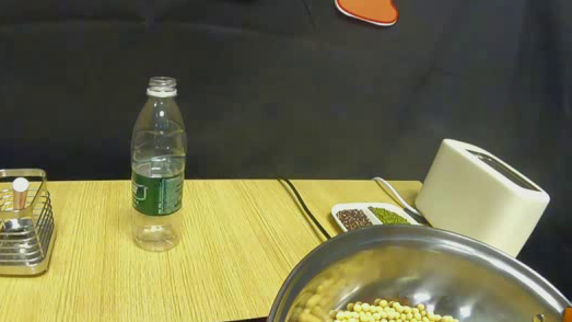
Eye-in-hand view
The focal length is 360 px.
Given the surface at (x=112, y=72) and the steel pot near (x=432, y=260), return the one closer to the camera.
the steel pot near (x=432, y=260)

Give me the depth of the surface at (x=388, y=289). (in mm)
253mm

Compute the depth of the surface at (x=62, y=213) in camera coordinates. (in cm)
41.8cm

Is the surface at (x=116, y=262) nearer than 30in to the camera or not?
yes

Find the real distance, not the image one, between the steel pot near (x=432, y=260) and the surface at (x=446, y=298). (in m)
0.043m

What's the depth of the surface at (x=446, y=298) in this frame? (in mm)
255mm

